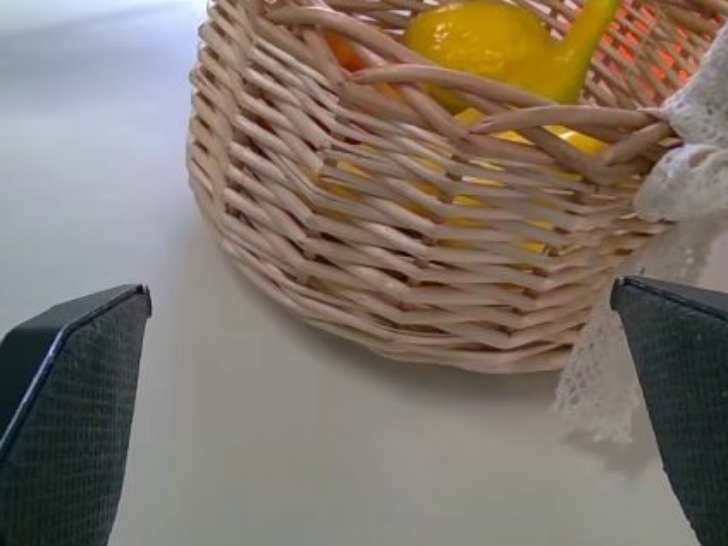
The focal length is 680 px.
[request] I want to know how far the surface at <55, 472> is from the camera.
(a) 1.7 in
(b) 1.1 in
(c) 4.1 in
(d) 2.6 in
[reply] (d)
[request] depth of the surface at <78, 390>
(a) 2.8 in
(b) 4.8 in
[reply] (a)
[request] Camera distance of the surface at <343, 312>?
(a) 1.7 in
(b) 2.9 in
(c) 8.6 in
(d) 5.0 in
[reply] (c)
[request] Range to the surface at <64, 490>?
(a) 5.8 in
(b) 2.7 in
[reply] (b)
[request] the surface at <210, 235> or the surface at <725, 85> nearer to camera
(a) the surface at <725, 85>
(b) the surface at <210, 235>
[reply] (a)
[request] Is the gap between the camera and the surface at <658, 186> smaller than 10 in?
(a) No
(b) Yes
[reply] (b)
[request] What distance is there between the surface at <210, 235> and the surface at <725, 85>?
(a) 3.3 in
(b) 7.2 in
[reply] (b)
